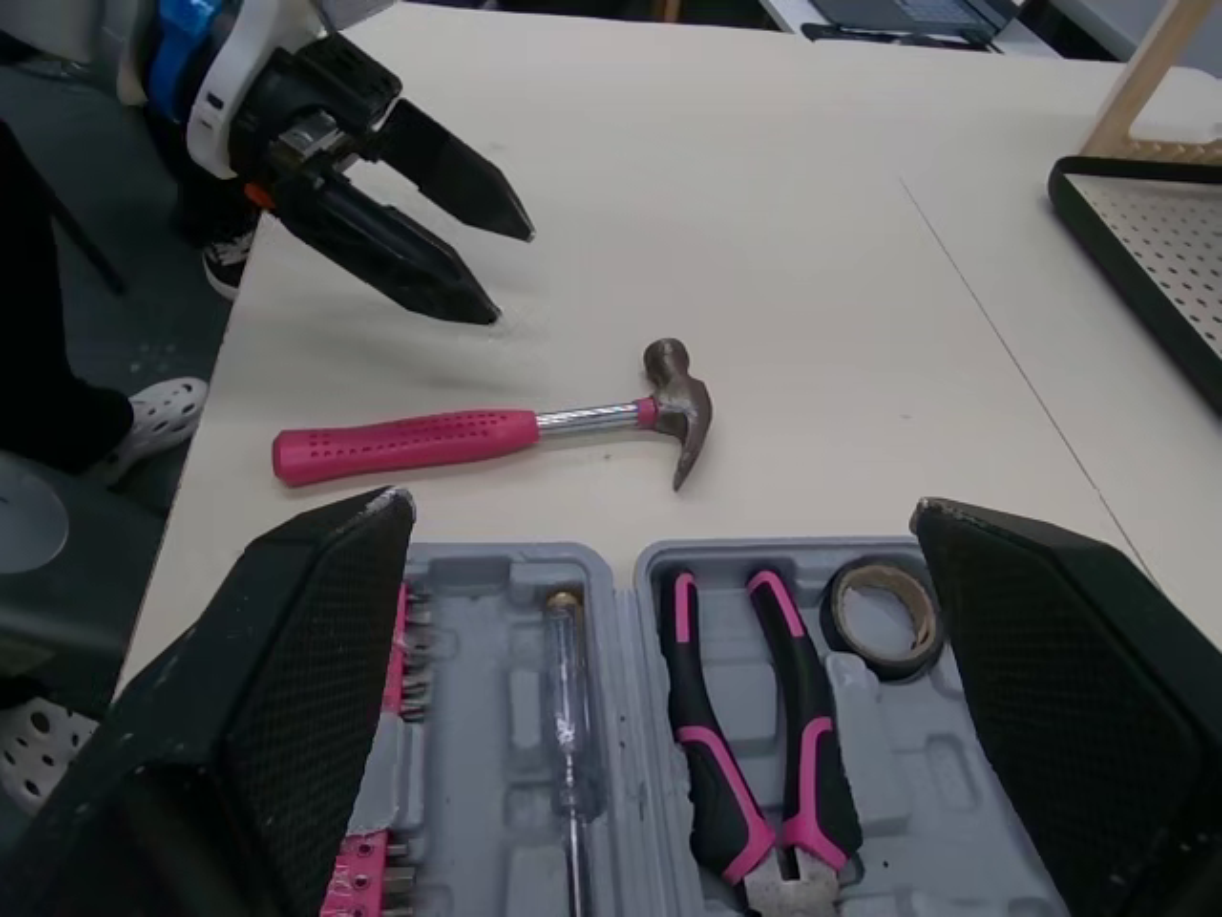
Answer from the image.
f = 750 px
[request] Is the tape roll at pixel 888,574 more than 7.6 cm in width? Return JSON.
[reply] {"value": false}
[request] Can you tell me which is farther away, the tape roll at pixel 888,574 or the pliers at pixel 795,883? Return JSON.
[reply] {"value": "tape roll"}
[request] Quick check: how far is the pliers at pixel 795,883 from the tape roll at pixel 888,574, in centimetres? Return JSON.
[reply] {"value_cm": 11}
